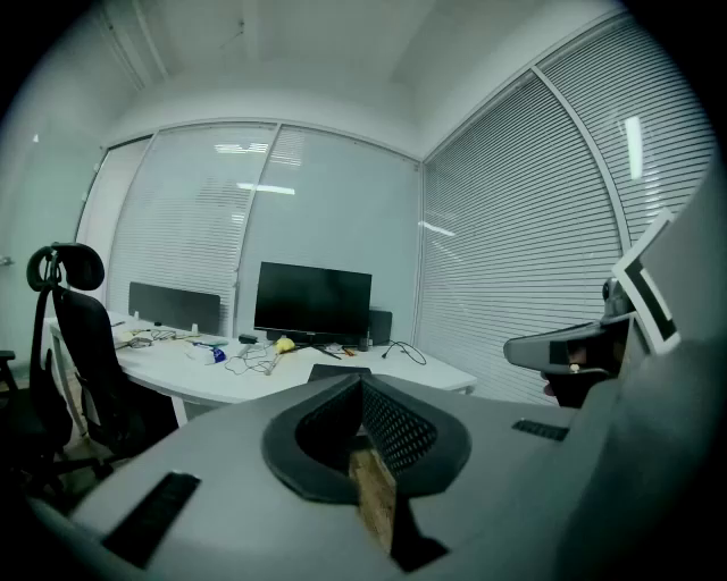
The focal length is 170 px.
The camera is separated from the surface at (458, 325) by 0.92 meters.
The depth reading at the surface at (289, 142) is 1.01 meters.
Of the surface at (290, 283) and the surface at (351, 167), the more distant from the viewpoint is the surface at (351, 167).
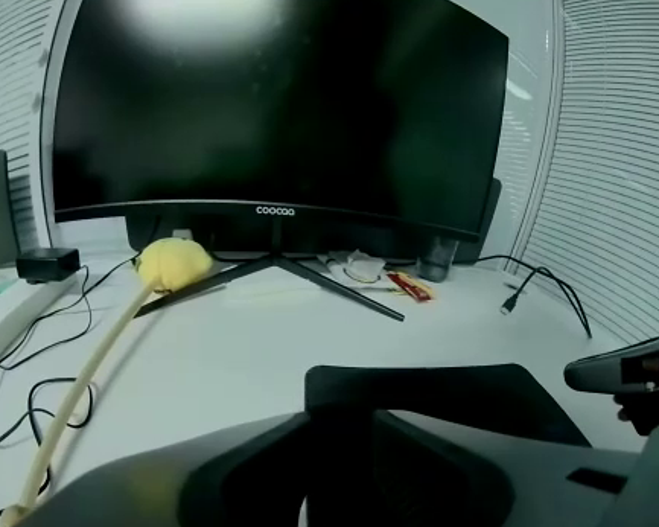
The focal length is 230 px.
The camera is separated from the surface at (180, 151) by 0.22 meters.
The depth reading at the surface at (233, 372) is 0.17 meters.
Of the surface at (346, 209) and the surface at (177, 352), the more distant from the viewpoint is the surface at (346, 209).
